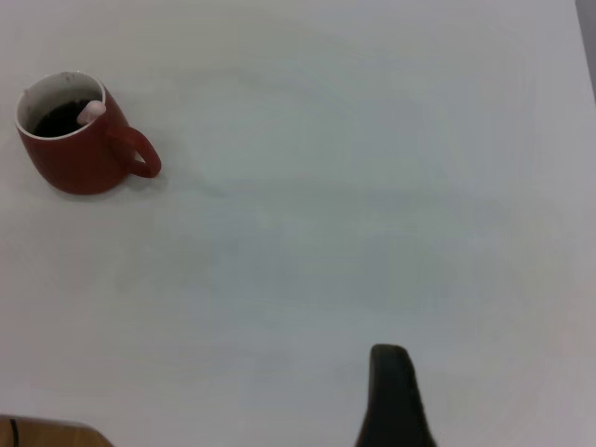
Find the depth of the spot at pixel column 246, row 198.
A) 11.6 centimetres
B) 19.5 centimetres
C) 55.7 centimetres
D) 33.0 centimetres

C) 55.7 centimetres

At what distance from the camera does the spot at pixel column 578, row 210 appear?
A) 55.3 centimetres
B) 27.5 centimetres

A) 55.3 centimetres

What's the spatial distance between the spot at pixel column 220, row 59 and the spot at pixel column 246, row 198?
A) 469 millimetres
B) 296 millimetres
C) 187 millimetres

C) 187 millimetres

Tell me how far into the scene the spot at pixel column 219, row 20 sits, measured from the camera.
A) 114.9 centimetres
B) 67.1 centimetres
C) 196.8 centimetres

B) 67.1 centimetres

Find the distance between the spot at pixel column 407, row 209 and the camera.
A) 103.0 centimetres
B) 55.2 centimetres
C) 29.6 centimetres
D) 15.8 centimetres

B) 55.2 centimetres

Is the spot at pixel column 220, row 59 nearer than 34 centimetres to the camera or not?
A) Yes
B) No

B) No

